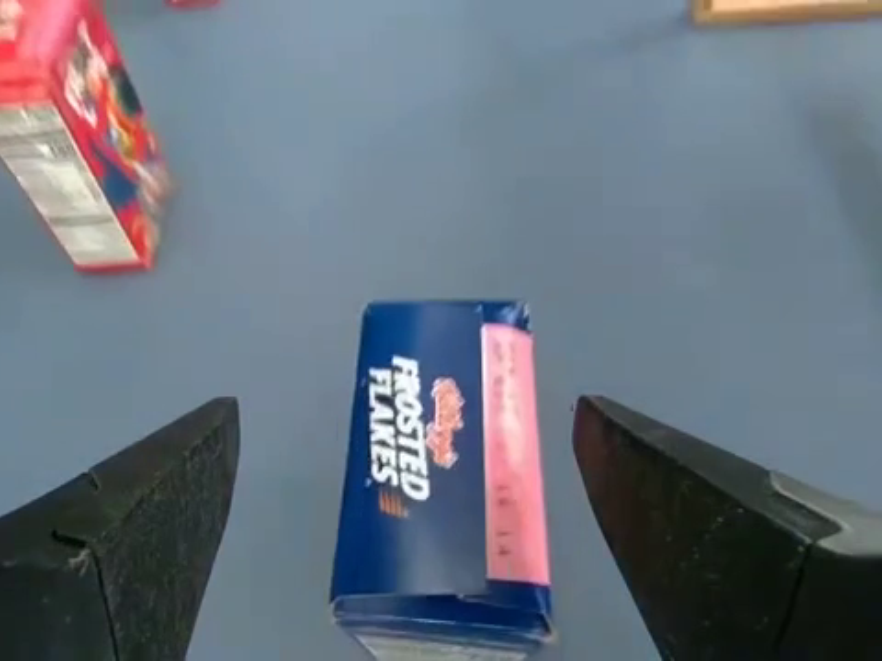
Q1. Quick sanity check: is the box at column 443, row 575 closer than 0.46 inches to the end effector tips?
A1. no

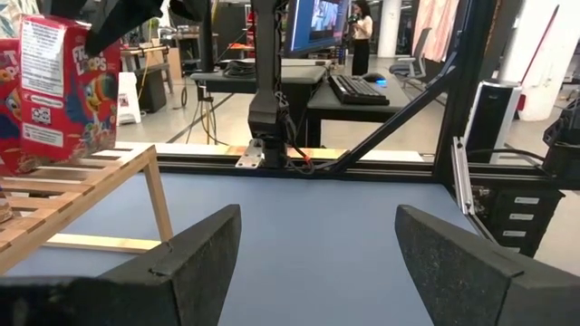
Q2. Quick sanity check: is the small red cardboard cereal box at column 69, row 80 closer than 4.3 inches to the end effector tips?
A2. no

